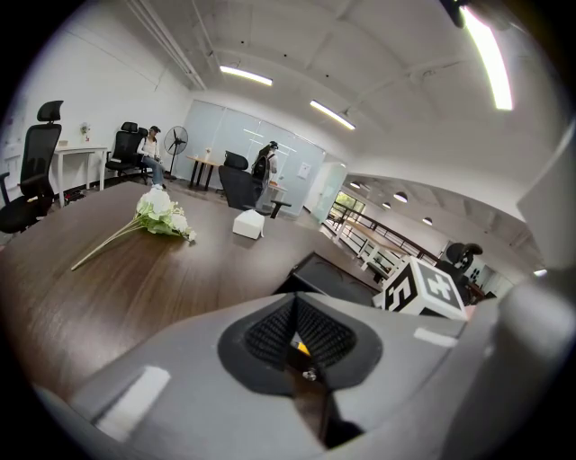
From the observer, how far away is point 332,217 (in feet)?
15.603

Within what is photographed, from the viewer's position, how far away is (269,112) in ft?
10.014

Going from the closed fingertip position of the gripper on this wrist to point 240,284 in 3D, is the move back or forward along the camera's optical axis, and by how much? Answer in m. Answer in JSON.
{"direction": "forward", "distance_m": 0.162}

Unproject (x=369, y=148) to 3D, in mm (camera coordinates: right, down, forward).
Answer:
(2493, -2515, 3514)

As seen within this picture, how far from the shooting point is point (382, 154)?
301.6 centimetres

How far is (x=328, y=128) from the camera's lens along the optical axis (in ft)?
11.242

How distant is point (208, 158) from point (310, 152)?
292.8cm

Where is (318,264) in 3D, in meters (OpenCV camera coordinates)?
(0.075, 0.094, 0.344)

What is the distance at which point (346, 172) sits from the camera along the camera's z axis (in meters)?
4.241

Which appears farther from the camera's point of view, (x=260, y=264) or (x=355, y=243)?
(x=355, y=243)

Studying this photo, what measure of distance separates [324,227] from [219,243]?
14.608ft

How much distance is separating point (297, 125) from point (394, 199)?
12.603 feet

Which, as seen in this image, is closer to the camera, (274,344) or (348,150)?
(274,344)

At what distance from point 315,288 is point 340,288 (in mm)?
73

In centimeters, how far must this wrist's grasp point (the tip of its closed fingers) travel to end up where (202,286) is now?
21.6

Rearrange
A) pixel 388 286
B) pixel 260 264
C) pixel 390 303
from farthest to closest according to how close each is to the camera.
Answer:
pixel 260 264, pixel 388 286, pixel 390 303

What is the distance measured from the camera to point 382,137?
9.948ft

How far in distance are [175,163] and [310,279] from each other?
4678mm

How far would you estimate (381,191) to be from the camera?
424.2cm

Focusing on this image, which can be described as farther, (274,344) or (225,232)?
(225,232)

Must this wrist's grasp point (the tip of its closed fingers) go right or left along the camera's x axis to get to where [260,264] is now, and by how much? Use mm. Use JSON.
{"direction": "left", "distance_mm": 89}

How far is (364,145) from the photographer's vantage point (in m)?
3.746

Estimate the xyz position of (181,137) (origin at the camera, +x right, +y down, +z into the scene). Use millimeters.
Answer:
(-2912, -2476, 2634)

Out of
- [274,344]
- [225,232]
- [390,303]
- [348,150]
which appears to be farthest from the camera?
[348,150]

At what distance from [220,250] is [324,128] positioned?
4.504 metres

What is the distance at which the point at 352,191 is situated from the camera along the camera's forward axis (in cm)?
470.4

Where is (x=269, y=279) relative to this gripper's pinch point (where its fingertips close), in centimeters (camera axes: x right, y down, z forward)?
(-5.8, 7.4, 21.1)
